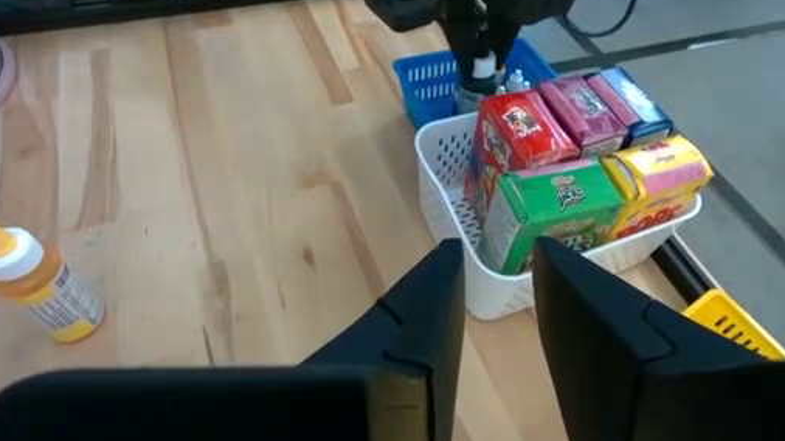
The blue bin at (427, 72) — how far ahead of the fingertips along the approach axis?
Answer:
Roughly 416 millimeters.
Is the gripper lined up with the blue bin to within 20 millimeters?
Answer:
No
